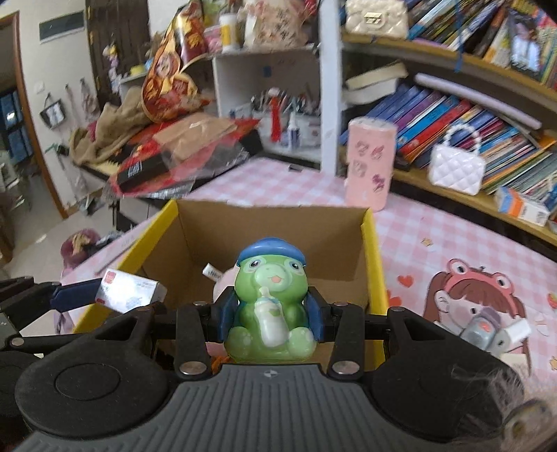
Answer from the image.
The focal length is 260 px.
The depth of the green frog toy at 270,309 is four inches.
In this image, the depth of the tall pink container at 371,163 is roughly sixteen inches.
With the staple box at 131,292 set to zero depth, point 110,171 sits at twenty-two inches.
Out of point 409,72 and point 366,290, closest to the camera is point 366,290.
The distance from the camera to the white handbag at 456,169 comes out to sixteen inches.
